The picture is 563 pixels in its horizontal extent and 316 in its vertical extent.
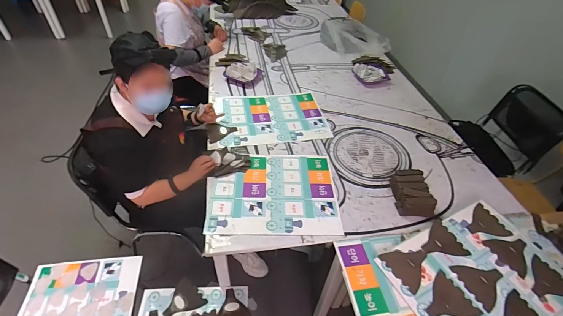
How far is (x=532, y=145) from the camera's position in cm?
132.9

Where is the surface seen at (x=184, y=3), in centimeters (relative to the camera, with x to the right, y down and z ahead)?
(-54.0, -86.1, 163.6)

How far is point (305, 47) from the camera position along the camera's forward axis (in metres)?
1.802

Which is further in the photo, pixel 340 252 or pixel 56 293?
pixel 56 293

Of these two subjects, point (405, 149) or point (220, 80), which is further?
point (220, 80)

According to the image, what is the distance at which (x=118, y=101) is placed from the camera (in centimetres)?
107.3

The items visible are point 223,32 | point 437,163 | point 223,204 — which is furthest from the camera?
point 223,32

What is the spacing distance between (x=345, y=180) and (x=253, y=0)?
1699mm

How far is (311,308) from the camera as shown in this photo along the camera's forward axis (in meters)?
1.404

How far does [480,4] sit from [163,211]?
2196 millimetres

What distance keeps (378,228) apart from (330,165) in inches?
12.11

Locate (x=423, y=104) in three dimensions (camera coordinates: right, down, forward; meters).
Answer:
(0.670, -0.253, 1.386)

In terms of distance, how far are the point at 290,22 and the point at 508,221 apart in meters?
1.783

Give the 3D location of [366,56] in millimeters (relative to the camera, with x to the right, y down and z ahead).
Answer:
(490, -587, 1697)

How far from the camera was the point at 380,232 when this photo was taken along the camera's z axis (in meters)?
0.946

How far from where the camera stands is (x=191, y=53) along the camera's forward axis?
1.674 metres

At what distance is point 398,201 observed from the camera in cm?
100.8

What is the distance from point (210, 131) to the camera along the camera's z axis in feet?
4.137

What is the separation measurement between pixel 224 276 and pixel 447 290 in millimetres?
719

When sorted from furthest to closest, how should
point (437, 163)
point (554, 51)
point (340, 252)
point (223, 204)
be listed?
point (554, 51)
point (437, 163)
point (223, 204)
point (340, 252)

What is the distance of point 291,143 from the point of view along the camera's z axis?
4.069ft

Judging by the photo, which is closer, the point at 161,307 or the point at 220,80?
the point at 161,307

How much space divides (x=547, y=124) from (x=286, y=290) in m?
1.405
